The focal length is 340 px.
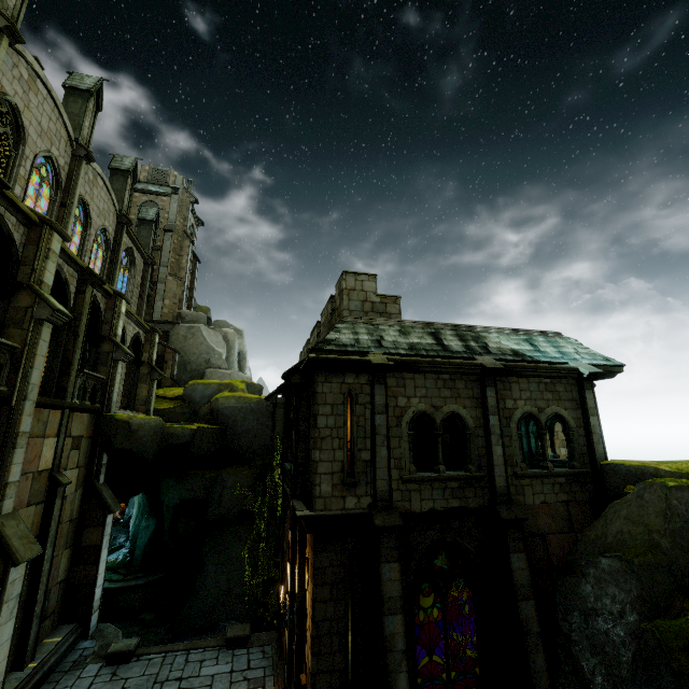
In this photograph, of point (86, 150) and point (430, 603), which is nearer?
point (430, 603)

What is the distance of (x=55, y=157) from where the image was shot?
53.9 ft

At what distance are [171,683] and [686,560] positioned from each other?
48.3ft

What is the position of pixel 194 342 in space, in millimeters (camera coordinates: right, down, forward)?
(-13201, -142, 30281)

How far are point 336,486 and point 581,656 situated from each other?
23.6 feet

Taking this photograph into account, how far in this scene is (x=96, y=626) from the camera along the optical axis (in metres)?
14.0

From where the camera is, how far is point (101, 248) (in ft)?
72.6

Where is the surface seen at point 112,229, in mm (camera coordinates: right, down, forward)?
(-15457, -7639, 22953)

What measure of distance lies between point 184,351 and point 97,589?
1891cm

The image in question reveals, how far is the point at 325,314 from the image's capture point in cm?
1592

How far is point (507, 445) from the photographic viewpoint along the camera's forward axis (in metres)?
10.9

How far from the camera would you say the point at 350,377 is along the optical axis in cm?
1036

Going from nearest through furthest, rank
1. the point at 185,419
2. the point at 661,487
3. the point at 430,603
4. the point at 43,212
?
1. the point at 661,487
2. the point at 430,603
3. the point at 43,212
4. the point at 185,419

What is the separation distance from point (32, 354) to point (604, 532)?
16896 mm

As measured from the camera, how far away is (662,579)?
24.9 ft

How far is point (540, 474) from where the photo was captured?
35.2 ft

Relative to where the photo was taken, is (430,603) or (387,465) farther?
(430,603)

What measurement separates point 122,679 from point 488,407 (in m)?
14.6

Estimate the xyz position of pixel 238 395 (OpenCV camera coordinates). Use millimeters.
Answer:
(-6940, 3347, 22547)

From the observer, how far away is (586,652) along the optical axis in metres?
8.38

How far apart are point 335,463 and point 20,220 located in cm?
1186

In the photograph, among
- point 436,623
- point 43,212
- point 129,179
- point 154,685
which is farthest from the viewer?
point 129,179

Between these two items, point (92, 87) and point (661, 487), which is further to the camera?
point (92, 87)
